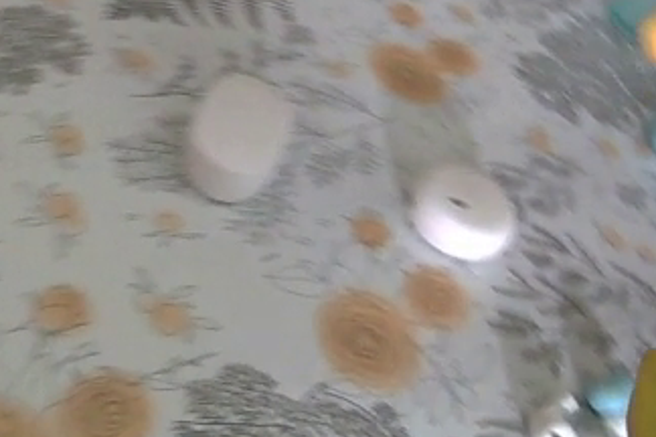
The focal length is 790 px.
(1) How wide is the round flat pebble @ (x=462, y=213), so I know how far to open the claw?
Solution: 4.6 cm
